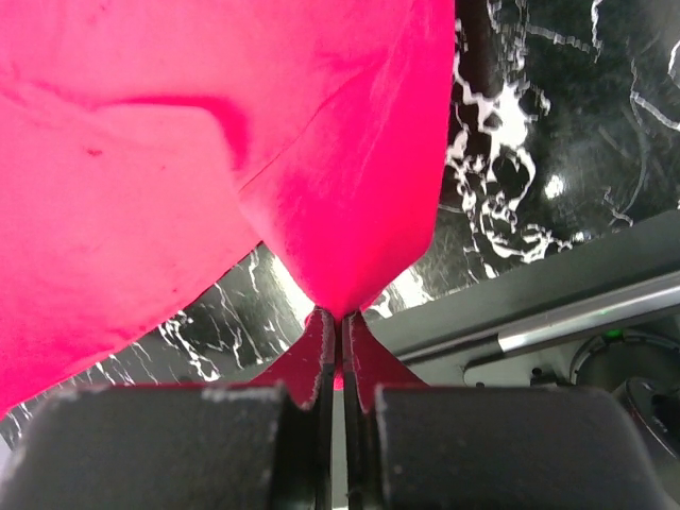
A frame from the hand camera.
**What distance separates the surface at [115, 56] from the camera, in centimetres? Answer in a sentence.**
Relative to the camera, the surface at [115, 56] sits at a depth of 35.0 cm.

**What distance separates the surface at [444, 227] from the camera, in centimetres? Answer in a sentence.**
Relative to the camera, the surface at [444, 227] sits at a depth of 28.3 cm.

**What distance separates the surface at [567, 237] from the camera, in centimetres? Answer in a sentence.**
Relative to the camera, the surface at [567, 237] sits at a depth of 25.4 cm.

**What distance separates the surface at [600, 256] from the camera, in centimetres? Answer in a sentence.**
Relative to the camera, the surface at [600, 256] sits at a depth of 25.4 cm.

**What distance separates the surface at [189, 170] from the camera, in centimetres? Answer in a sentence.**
Relative to the camera, the surface at [189, 170] sits at a depth of 34.6 cm.

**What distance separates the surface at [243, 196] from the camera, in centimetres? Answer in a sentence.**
Relative to the camera, the surface at [243, 196] sits at a depth of 32.8 cm.

